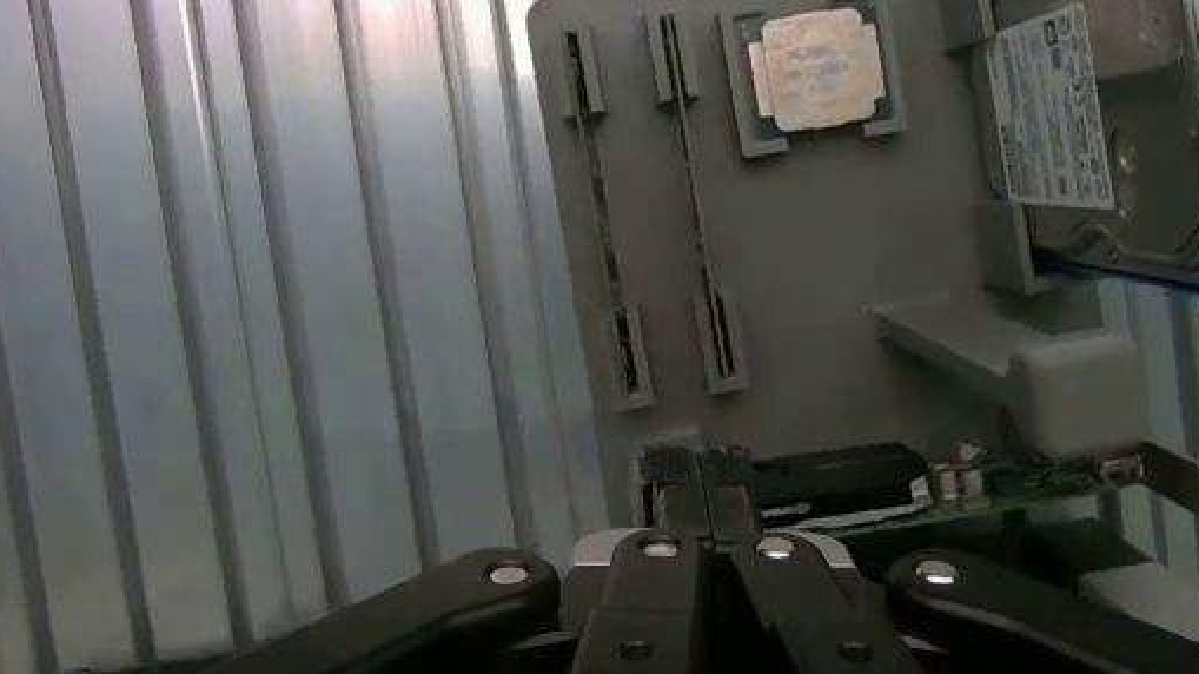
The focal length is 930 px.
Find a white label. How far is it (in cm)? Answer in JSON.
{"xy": [1054, 147], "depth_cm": 30.2}
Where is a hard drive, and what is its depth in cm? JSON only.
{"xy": [1136, 107], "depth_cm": 25.1}
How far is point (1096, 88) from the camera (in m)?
0.270
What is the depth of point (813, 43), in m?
0.351
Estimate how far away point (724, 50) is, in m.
0.353
